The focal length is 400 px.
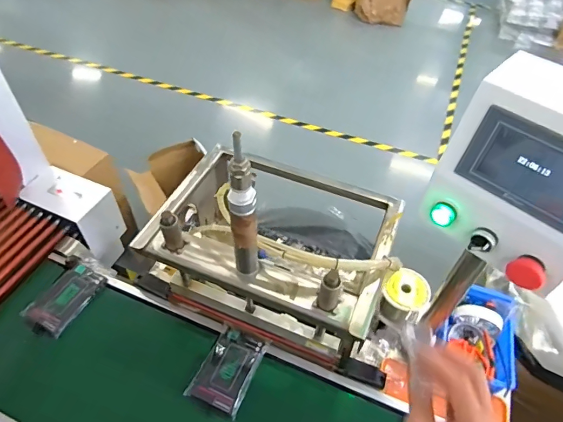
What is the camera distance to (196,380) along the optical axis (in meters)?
0.685

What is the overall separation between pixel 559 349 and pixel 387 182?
53.07 inches

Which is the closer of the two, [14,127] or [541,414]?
[14,127]

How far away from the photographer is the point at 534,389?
125.2cm

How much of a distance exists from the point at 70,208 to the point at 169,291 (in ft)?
1.183

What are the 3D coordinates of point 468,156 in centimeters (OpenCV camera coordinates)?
(21.0, -6.2, 45.1)

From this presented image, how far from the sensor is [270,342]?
72.9 centimetres

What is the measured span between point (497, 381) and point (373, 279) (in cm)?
37.2

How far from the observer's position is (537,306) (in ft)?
3.251

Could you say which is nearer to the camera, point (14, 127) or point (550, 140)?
point (550, 140)

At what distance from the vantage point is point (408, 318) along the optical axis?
0.853 m

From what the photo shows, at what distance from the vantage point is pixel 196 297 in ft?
2.468

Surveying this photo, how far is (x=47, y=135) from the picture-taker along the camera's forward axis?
1.366 meters

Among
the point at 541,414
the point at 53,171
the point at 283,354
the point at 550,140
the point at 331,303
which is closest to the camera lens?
the point at 550,140

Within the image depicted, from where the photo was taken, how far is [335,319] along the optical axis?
57.2 cm

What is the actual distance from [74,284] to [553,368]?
1.089 metres

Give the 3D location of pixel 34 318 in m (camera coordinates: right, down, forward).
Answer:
(-0.454, 0.198, 0.737)

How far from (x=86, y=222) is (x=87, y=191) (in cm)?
7.7

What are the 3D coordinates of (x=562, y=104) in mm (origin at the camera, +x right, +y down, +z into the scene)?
(277, -105, 394)

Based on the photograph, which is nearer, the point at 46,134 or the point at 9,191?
the point at 9,191

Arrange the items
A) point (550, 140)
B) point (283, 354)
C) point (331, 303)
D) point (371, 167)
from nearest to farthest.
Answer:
point (550, 140) → point (331, 303) → point (283, 354) → point (371, 167)

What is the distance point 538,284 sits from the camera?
0.436 m

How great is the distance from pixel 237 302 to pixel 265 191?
1.100 m
